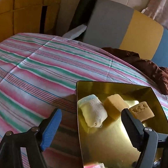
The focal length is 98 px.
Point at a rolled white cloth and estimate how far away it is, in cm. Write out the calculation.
Pixel: (93, 112)
Endpoints: (85, 96), (101, 126)
Span in pixels = sqrt((101 - 85)^2 + (126 - 96)^2) = 34 px
Real span: about 8.0 cm
Distance from the camera = focal length * real span / span in pixels = 98 * 8.0 / 34 = 23.1 cm
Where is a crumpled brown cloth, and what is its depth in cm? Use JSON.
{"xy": [152, 70], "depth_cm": 45.2}
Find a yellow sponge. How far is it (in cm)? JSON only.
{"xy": [116, 104], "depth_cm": 22.3}
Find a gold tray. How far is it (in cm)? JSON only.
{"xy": [159, 120], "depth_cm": 25.5}
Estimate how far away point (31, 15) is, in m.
0.600
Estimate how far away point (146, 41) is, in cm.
80.4
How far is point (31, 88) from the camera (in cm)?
24.6
